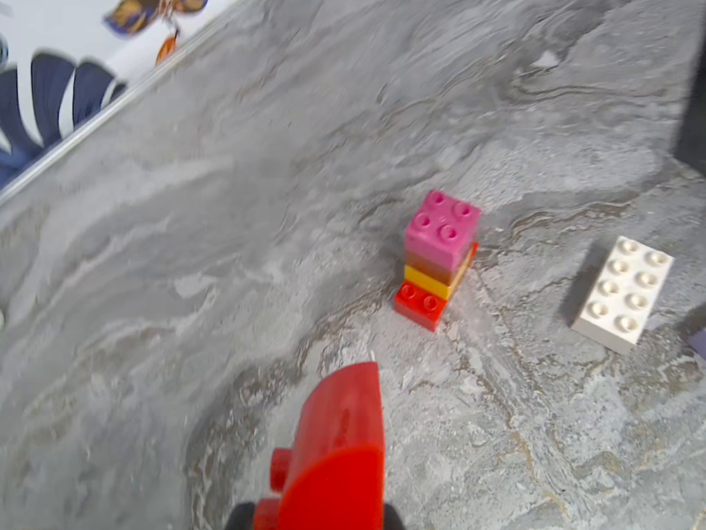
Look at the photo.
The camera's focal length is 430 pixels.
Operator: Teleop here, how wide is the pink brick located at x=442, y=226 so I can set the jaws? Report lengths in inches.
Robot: 1.3 in
